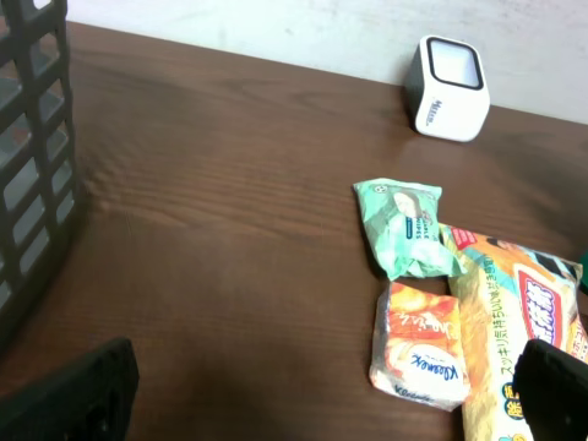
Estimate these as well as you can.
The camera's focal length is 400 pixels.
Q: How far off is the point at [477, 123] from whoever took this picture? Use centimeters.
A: 46.9 centimeters.
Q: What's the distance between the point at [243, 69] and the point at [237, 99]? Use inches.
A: 3.3 inches.
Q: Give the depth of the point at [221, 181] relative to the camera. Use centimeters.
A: 34.9 centimeters.
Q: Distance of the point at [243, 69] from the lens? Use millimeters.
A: 515 millimeters.
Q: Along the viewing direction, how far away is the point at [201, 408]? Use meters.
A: 0.214 meters.
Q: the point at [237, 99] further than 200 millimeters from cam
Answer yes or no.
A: Yes.
